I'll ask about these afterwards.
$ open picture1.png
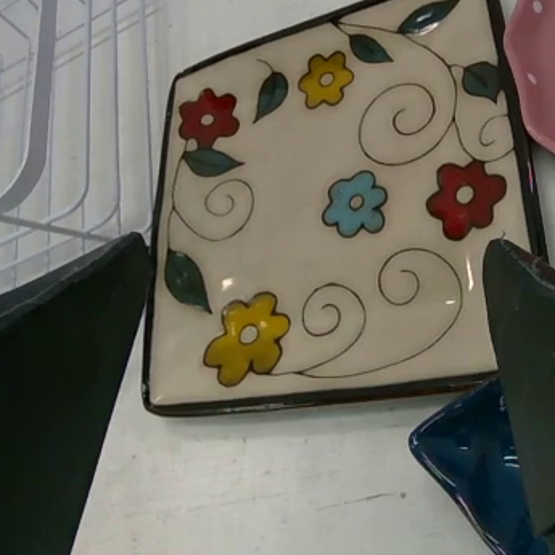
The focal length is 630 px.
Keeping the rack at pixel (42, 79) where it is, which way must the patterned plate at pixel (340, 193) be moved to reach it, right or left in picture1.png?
left
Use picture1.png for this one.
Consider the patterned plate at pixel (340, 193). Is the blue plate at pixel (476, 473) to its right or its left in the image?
right
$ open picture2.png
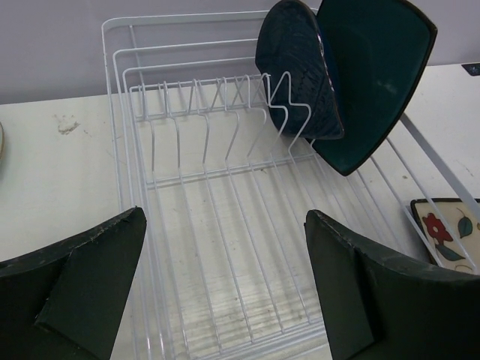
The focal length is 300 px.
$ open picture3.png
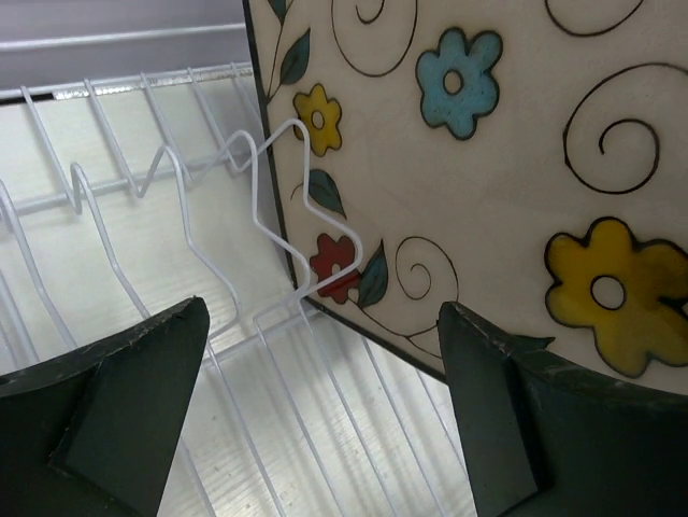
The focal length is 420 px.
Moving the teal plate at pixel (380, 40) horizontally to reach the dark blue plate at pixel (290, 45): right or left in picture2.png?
left
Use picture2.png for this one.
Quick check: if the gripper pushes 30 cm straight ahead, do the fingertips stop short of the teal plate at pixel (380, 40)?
no
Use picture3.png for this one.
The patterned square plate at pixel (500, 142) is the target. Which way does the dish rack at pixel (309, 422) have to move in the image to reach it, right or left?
right
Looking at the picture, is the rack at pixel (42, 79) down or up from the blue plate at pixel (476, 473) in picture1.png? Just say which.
up
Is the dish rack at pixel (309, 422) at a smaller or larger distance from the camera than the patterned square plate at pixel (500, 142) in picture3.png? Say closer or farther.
farther
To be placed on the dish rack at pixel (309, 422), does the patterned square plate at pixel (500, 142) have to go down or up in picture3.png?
down
